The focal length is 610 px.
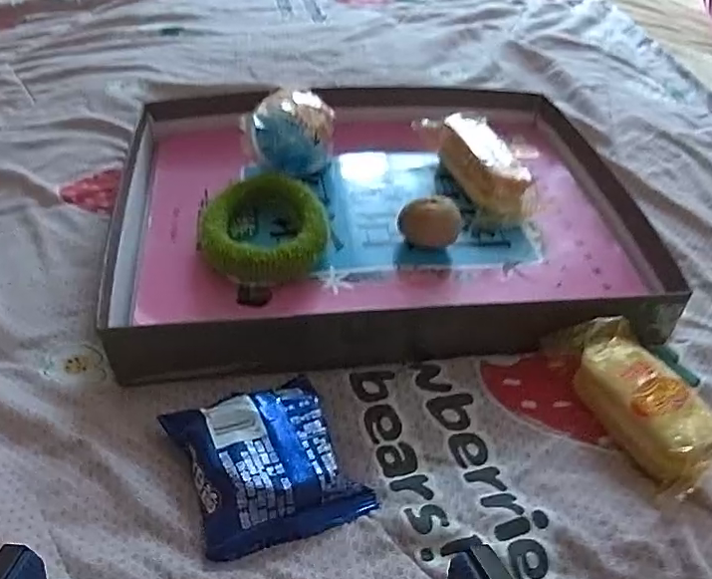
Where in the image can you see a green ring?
[263, 224]

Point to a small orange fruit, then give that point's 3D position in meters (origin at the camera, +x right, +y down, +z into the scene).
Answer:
(429, 221), at (0.040, -0.037, 0.330)

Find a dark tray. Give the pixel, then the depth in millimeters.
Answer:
[362, 339], 281 millimeters

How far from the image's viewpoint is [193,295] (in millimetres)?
312

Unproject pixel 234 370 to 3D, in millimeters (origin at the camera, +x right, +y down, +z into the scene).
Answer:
(-56, 37, 280)

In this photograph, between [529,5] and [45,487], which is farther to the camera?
[529,5]

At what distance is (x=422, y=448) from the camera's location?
0.258 metres

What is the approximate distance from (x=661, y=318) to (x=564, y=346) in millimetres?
71

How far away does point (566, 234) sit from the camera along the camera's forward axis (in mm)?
371

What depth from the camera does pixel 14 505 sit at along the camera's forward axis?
20.9 centimetres

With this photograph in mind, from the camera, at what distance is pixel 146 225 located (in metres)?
0.356

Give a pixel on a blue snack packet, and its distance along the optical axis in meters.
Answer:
(268, 468), 0.224 meters

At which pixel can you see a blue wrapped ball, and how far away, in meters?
(290, 132), 0.362 meters

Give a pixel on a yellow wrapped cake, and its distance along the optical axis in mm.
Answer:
[651, 416], 240 mm

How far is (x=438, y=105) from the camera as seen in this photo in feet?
1.500

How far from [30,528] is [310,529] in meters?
0.112

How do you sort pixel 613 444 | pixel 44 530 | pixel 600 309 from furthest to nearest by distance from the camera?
1. pixel 600 309
2. pixel 613 444
3. pixel 44 530

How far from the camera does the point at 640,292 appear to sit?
33.4 cm

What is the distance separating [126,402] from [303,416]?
3.31 inches

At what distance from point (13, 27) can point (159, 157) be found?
0.444 metres

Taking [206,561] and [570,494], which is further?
[570,494]

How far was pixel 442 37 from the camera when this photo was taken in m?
0.585

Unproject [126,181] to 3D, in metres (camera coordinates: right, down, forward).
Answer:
(-0.135, -0.068, 0.350)
